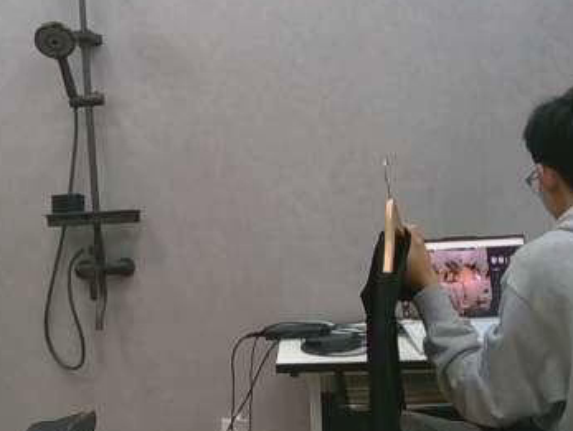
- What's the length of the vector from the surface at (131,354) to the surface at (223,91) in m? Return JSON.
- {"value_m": 0.88}
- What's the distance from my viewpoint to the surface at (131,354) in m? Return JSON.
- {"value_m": 2.02}
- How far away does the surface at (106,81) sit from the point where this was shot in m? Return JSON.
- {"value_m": 2.02}
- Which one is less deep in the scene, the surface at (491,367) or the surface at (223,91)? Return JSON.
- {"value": "surface at (491,367)"}
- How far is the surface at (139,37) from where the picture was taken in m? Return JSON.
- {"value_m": 2.02}
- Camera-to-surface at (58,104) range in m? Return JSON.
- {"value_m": 2.02}
